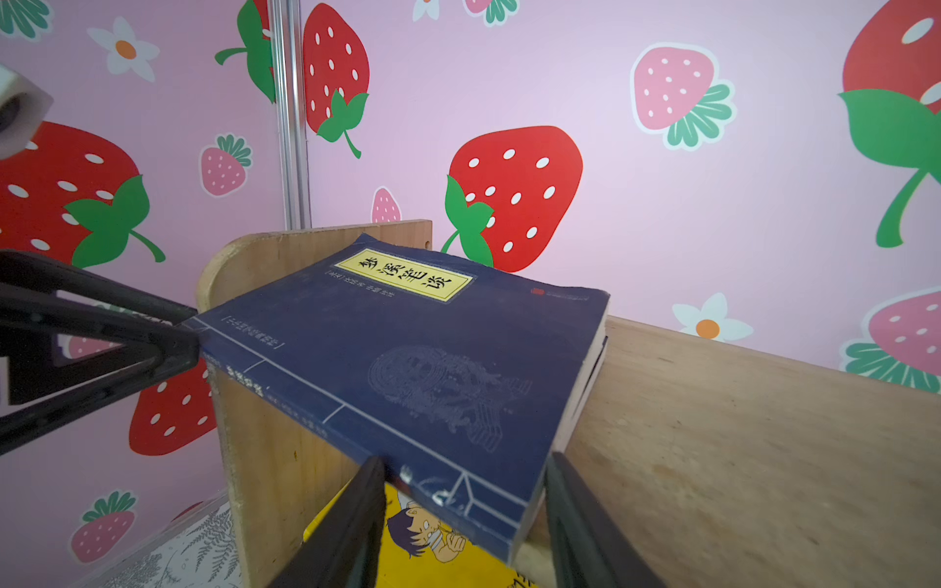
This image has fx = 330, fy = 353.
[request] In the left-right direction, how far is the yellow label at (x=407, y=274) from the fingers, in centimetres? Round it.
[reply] Left by 3 centimetres
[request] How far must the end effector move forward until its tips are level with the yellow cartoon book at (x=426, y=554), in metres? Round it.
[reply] 0.07 metres
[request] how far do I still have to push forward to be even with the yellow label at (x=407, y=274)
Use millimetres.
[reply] 124 millimetres
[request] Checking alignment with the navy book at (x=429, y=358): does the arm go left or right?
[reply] Left
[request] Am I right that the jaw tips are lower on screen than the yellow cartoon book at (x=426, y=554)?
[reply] No
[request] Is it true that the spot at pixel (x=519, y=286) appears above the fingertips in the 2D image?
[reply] Yes
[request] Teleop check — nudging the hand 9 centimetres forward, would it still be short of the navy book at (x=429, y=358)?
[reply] No
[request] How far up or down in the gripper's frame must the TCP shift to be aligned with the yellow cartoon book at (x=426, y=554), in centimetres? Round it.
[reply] Down by 17 centimetres
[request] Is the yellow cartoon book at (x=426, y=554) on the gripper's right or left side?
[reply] Left
